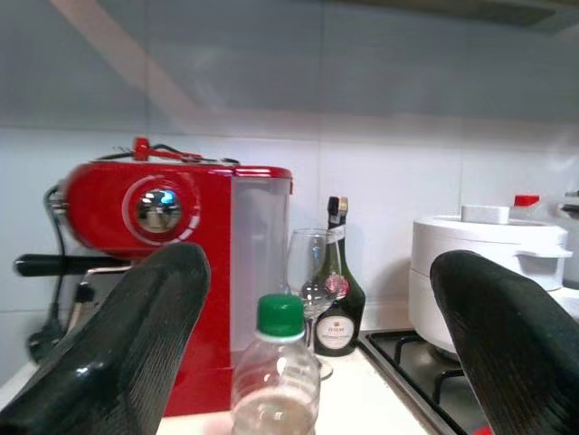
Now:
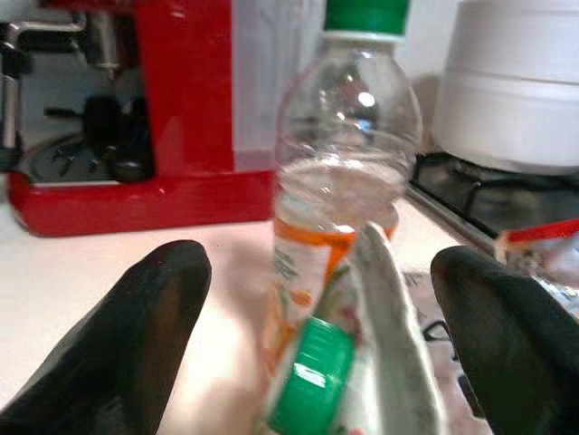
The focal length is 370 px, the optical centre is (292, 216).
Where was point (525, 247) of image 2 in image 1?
out of view
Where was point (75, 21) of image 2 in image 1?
[127, 264]
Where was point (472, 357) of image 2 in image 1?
on the gripper
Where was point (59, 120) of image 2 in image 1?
hidden
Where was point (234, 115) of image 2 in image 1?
[232, 325]
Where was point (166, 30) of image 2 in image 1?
hidden
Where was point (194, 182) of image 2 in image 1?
[199, 378]
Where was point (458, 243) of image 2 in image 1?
[425, 433]
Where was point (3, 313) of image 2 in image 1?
out of view
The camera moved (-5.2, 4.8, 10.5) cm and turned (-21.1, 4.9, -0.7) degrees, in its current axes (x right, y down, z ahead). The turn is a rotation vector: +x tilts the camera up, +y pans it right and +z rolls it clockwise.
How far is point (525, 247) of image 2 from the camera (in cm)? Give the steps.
In image 1: out of view, so can't triangulate
Depth by eye: about 16.9 cm
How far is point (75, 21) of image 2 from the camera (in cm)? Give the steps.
In image 1: (127, 264)
Lens distortion: small
Without the rotation = (127, 264) rotated by (21.1, -4.9, 0.7) degrees = (83, 122)
Shift in y = 122 - 21 = 101 px
Pixels from centre = 122 - 216 = -94 px
Depth = (focal length * move down - pixels from centre * move ahead) / shift = (370 * 4.8 - (-94) * 10.5) / 101 = (1776 - (-987)) / 101 = 2763 / 101 = 27.4 cm
